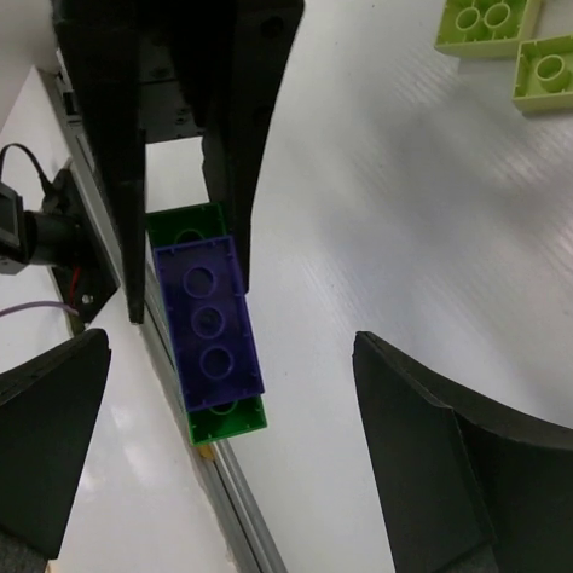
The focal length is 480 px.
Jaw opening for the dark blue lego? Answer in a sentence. The physical width of the dark blue lego comes out to 30 mm.
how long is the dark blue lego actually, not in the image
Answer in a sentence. The real-world length of the dark blue lego comes to approximately 63 mm.
